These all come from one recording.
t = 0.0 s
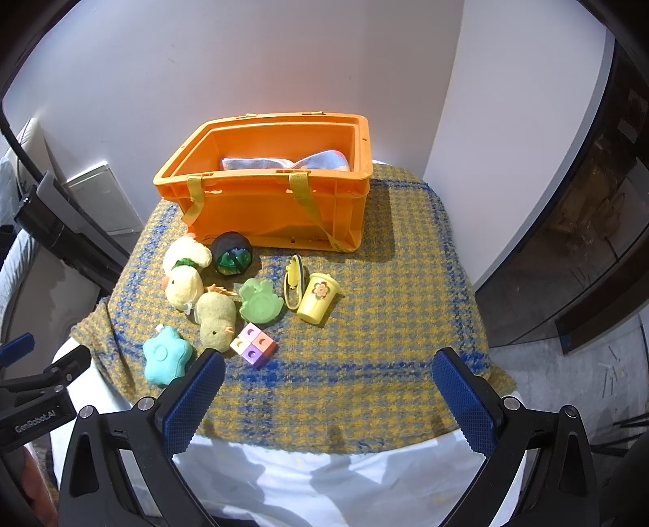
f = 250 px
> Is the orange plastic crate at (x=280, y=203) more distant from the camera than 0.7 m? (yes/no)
No.
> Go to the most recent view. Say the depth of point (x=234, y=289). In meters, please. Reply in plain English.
0.321 m.
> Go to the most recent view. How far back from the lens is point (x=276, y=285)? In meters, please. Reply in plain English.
Its depth is about 0.327 m.
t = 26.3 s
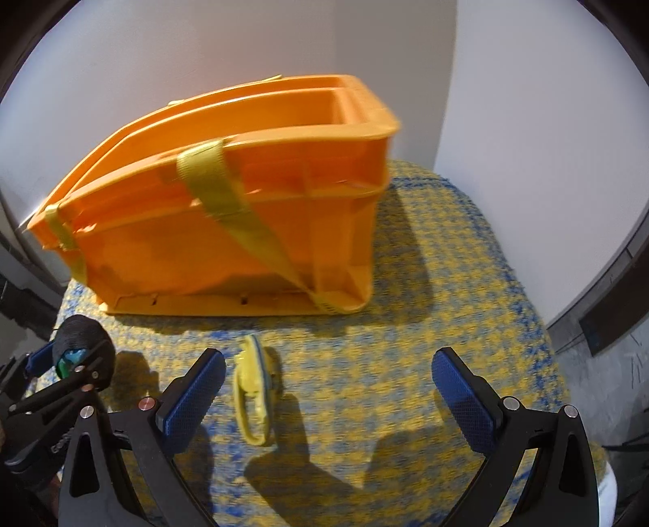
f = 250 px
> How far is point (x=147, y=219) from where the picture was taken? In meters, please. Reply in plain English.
I'd say 0.095 m.
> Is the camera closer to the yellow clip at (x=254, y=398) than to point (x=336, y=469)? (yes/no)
No.
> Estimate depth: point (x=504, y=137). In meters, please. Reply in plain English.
Estimated at 0.191 m.
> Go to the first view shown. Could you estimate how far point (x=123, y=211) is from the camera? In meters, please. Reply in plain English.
Depth: 0.586 m.
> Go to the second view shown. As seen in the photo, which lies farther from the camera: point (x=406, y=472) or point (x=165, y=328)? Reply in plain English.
Point (x=165, y=328) is the more distant one.
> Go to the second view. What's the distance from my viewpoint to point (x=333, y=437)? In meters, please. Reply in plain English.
Its depth is about 0.140 m.
